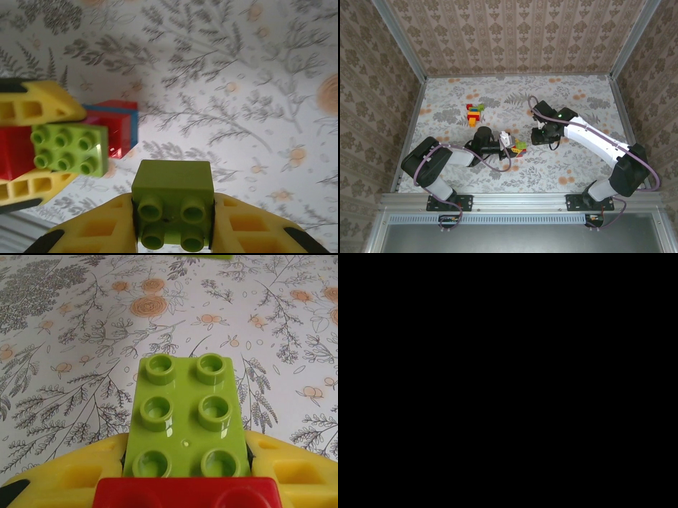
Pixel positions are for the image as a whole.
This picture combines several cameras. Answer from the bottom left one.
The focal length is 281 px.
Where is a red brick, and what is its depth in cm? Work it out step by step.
Pixel: (189, 497)
Edge pixels: (94, 497), (279, 497)
Apparent size = 279 - 94 = 185 px
Real size ≈ 3.5 cm
Depth = focal length × real size / apparent size = 281 × 3.5 / 185 = 5.3 cm
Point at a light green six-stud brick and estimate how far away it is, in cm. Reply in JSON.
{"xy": [188, 413], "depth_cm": 8.0}
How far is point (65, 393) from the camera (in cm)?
22.0
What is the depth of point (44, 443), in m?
0.190
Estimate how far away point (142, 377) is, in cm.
8.9
